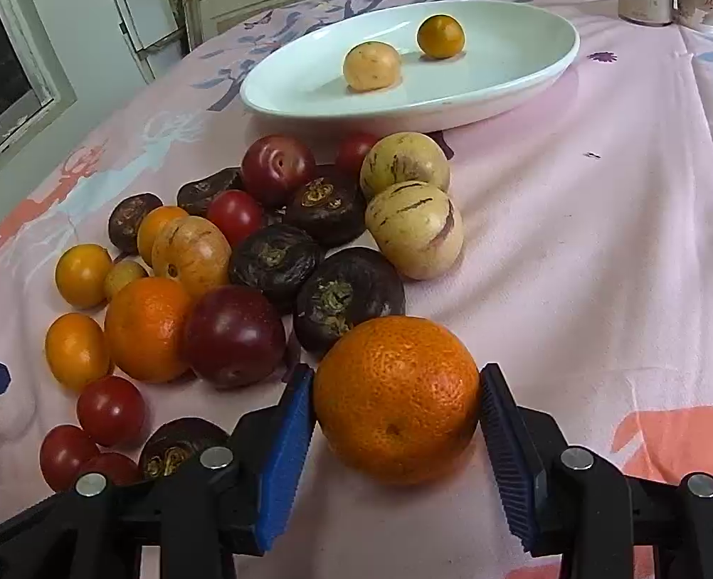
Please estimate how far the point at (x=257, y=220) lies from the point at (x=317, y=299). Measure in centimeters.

7.9 centimeters

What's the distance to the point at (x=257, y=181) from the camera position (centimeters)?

22.3 centimeters

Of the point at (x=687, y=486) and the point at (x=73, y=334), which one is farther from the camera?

The point at (x=73, y=334)

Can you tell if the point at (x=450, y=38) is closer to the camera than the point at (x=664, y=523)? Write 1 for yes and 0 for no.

0

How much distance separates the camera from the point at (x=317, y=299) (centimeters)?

16.3 centimeters

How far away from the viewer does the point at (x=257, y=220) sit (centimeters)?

22.1 centimeters

